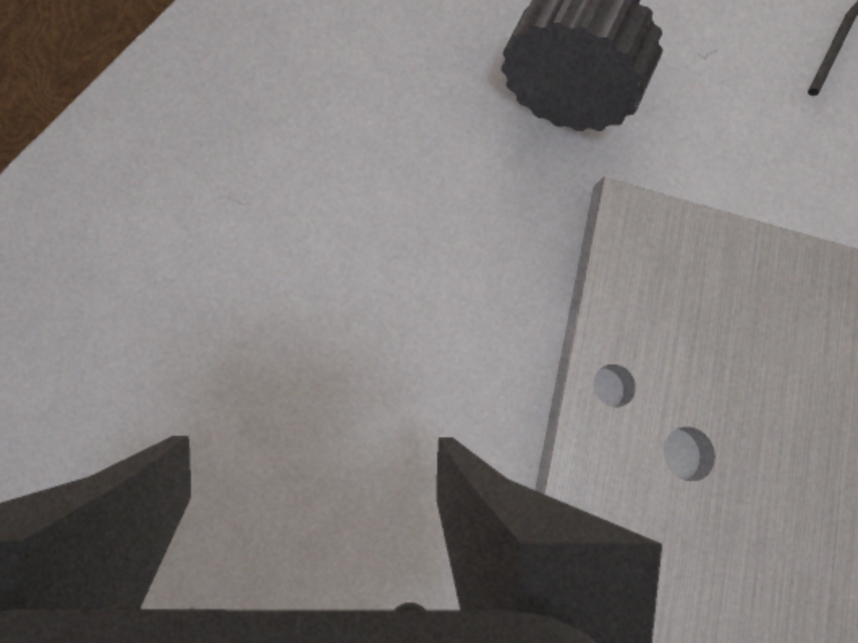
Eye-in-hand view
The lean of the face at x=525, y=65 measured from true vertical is 0 degrees.
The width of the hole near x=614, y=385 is 1.4 centimeters.
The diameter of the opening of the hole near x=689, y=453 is 1.7 centimeters.
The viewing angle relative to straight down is 17 degrees.
